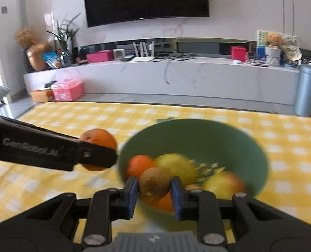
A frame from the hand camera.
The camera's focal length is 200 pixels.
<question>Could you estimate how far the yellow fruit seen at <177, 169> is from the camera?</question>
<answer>roughly 0.26 meters</answer>
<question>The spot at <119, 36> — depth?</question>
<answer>roughly 1.91 meters</answer>
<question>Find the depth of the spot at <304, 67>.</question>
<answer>roughly 1.19 meters</answer>
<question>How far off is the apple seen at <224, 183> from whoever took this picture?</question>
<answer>roughly 0.23 meters</answer>
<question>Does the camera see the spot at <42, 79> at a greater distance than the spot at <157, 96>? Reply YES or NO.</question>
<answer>YES</answer>
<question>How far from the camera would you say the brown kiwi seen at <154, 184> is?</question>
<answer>roughly 0.13 meters</answer>
